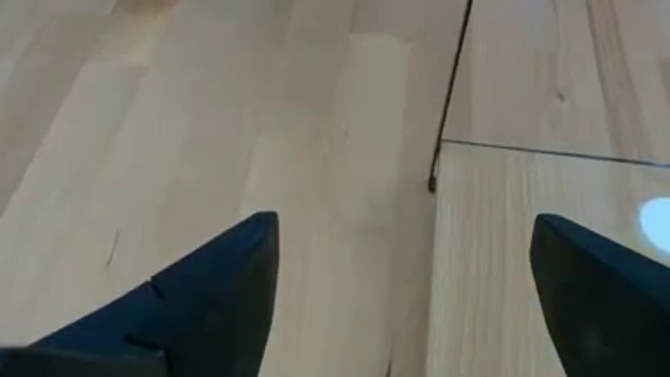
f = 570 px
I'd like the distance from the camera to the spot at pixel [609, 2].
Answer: 453 millimetres
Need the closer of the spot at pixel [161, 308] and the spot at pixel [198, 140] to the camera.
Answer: The spot at pixel [161, 308]
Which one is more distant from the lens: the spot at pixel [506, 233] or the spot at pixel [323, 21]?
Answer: The spot at pixel [323, 21]
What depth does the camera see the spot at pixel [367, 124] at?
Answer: 386 millimetres
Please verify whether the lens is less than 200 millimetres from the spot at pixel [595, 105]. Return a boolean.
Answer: False
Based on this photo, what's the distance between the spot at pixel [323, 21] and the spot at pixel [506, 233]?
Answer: 236 millimetres
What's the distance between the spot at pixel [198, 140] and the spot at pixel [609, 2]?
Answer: 352 millimetres
